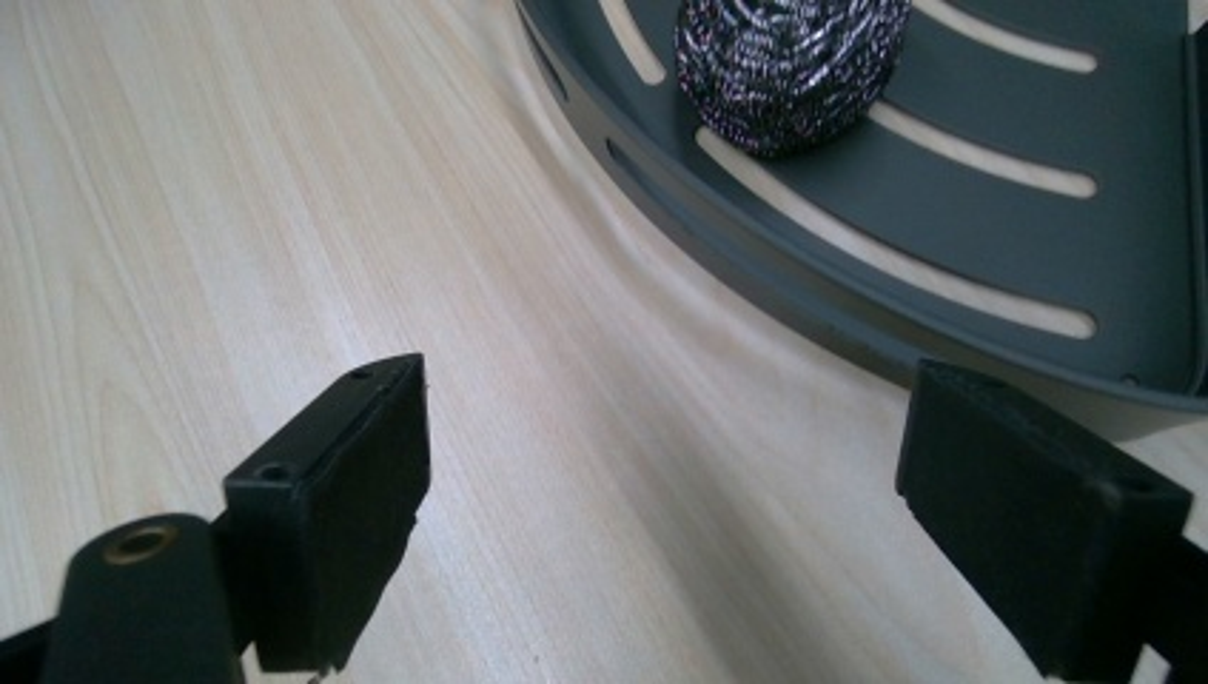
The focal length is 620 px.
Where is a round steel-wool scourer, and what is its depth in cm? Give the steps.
Position in the image: (787, 64)
Edge pixels: (679, 78), (887, 78)
Size in pixels = 887 - 679 = 208 px
Real size ≈ 5.4 cm
Depth = focal length · real size / size in pixels = 620 · 5.4 / 208 = 16.1 cm
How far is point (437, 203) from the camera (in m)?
0.194
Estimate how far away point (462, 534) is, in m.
0.165
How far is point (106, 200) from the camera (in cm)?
21.2
